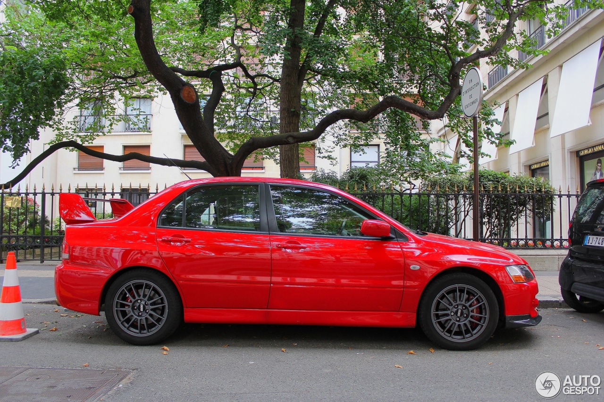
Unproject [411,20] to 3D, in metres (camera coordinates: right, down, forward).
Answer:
(2.41, -3.97, 9.46)

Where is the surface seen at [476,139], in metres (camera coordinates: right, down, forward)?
(2.65, -0.93, 6.55)

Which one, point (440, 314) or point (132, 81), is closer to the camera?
point (440, 314)

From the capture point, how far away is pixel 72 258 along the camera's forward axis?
445cm

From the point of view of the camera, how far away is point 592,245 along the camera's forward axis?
529 centimetres

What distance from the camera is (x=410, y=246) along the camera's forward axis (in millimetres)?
4355

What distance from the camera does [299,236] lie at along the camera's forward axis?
439cm

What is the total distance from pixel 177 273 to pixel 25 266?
23.5ft

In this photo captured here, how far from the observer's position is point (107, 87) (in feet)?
44.8

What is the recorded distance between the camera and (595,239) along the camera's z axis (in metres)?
5.28

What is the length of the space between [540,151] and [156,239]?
16574mm

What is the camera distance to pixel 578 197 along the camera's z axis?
891 cm

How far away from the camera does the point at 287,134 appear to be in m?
8.39

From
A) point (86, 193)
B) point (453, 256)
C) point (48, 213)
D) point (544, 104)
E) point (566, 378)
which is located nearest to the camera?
point (566, 378)

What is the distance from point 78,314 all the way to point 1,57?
725 centimetres

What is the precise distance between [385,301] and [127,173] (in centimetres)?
2631

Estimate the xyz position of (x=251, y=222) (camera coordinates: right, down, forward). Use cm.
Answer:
(-52, 22, 449)

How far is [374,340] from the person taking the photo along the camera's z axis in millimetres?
4664

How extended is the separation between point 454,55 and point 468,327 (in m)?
7.44

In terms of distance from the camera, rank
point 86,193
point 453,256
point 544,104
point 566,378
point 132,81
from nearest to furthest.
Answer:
point 566,378, point 453,256, point 86,193, point 132,81, point 544,104

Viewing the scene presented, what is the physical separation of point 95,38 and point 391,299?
10805mm

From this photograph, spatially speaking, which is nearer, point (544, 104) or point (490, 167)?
point (544, 104)
